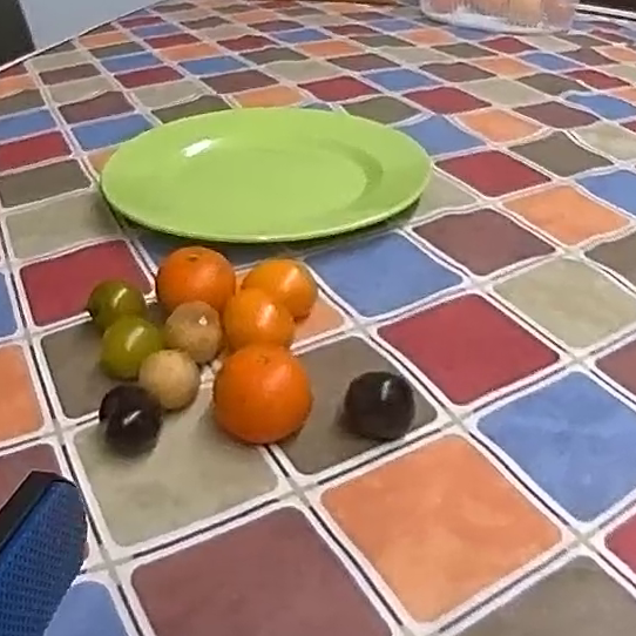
If this image were projected onto a thin translucent screen, which side of the dark fruit @ <379, 404> would the orange @ <262, 387> seem to be on, left or right, to someone standing beside the projector?
=> left
If the image's left-right axis were reversed, which side of the orange @ <262, 387> would the dark fruit @ <379, 404> be on: left or right?
=> left
